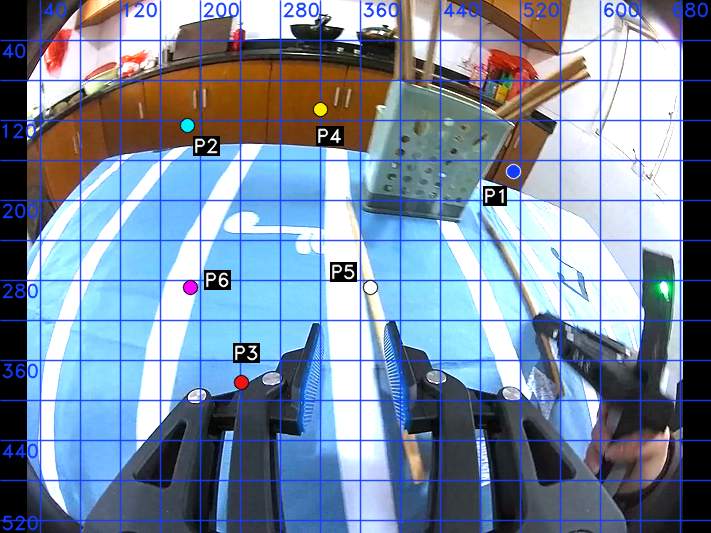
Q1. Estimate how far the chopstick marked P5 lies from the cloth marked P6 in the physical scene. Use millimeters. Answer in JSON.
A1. {"result_mm": 142}

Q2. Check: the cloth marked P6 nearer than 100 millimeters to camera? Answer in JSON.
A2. {"result": false}

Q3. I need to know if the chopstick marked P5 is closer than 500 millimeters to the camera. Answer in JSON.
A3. {"result": true}

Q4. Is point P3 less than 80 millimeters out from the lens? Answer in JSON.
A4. {"result": false}

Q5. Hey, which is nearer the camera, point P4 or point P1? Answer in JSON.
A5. {"result": "point P4"}

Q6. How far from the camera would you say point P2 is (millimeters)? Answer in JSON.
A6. {"result_mm": 1003}

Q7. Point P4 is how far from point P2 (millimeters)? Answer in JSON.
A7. {"result_mm": 750}

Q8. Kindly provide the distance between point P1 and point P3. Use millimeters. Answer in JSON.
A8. {"result_mm": 2074}

